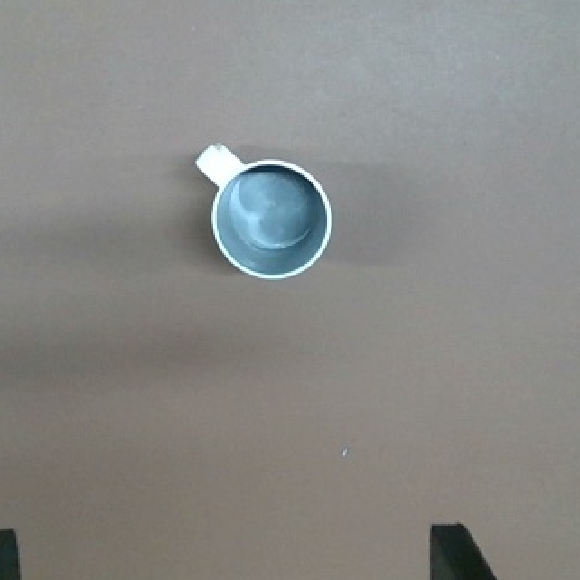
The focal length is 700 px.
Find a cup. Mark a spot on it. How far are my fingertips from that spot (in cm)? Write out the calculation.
Where the fingertips would meet: at (227, 537), depth ≈ 16.4 cm
Cup: at (271, 206), depth ≈ 56.4 cm
Ahead = object depth - fingertip depth = 56.4 - 16.4 = 40.0 cm
Right of the fingertips ≈ 0.9 cm
Down from the fingertips ≈ -12.1 cm
Straight-line distance = sqrt(ahead^2 + right^2 + down^2) = sqrt(40.0^2 + 0.9^2 + (-12.1)^2) = 41.8 cm
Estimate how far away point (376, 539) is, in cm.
63.5
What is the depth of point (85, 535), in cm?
64.3
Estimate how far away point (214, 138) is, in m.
0.559
